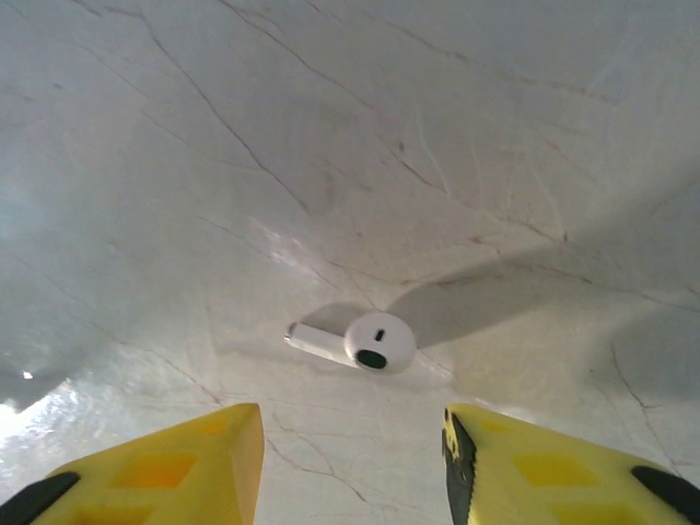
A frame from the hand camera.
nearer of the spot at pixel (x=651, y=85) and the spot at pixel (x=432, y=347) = the spot at pixel (x=651, y=85)
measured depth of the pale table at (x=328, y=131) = 9.3 cm
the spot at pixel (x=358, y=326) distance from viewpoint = 9.8 cm
